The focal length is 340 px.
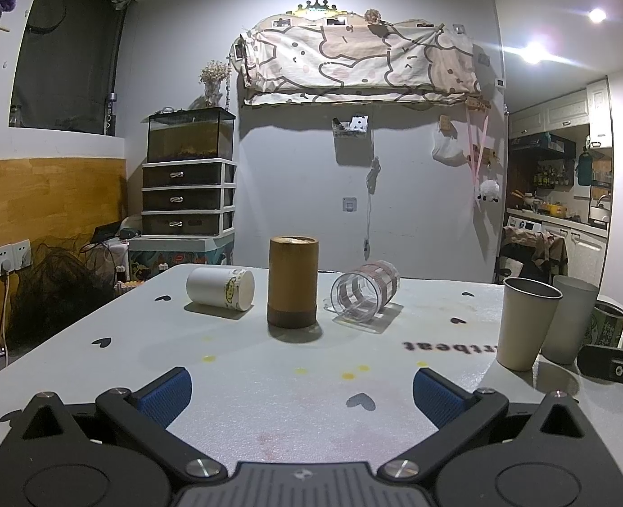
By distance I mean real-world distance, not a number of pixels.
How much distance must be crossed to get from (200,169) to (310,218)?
18.75 inches

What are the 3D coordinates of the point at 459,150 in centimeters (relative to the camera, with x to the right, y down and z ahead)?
(59.7, -43.2, 123.3)

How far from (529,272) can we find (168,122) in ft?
5.514

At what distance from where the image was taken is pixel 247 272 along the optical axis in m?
0.509

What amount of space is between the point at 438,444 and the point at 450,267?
1.380 m

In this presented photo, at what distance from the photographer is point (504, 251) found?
4.470 feet

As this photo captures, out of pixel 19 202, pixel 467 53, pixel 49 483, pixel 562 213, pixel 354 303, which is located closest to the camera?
pixel 49 483

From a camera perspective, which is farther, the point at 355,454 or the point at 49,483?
the point at 355,454

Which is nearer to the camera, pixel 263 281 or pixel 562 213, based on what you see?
pixel 263 281

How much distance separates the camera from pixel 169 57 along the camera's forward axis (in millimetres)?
1264

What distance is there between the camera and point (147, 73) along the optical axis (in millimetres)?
1282

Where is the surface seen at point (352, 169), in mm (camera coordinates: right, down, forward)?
(163, -333, 1302)

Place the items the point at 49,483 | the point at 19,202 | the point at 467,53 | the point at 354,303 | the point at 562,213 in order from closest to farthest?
the point at 49,483
the point at 354,303
the point at 19,202
the point at 467,53
the point at 562,213

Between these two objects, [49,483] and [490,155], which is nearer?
[49,483]

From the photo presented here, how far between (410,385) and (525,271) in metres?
1.351

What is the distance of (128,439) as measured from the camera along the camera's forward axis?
0.214 feet

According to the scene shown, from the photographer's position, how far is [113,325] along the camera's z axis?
1.395ft

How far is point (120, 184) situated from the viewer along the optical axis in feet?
4.430

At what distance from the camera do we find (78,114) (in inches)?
42.99

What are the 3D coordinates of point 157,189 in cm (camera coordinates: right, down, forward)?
(-56.8, -25.1, 115.1)

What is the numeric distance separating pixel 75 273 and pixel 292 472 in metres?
0.986

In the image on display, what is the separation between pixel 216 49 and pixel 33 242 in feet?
3.511

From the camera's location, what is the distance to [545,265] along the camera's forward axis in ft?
4.366
